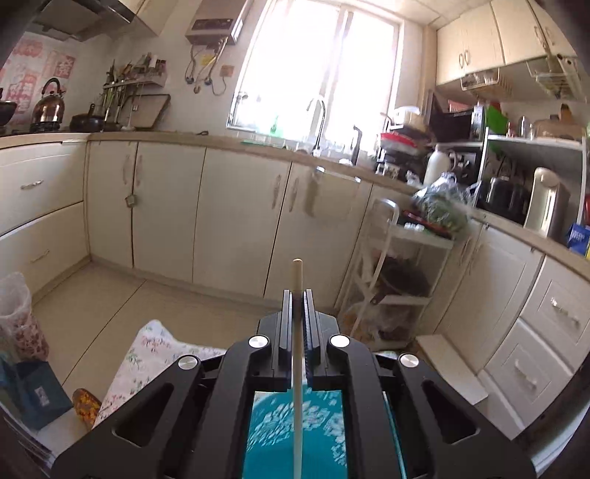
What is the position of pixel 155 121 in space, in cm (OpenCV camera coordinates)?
(-90.5, -77.0, 113.8)

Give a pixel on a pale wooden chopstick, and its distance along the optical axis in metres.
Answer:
(297, 369), 0.109 metres

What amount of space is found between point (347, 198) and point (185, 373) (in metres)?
0.84

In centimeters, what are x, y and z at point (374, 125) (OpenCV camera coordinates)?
(58.6, -82.4, 142.3)

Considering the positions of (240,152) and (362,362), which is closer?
(362,362)

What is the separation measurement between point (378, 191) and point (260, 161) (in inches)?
20.93

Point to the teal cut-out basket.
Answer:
(274, 448)

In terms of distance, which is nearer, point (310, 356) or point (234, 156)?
point (310, 356)

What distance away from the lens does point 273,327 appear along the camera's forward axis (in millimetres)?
90

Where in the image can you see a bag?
(18, 317)

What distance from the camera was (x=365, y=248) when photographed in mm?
970

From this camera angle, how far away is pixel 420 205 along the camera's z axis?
82.6 cm

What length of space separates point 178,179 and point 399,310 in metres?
1.18

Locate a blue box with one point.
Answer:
[30, 394]

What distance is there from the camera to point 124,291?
909 millimetres

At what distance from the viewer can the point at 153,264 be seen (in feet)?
3.31

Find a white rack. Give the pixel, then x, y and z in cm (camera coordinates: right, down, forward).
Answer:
(402, 300), at (45.8, 25.6, 85.1)

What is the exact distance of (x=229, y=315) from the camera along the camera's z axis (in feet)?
3.37

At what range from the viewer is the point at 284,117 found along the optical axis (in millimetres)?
1359

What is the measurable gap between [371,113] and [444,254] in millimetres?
1125

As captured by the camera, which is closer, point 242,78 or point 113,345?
point 113,345

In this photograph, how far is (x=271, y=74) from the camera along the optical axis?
4.110 feet
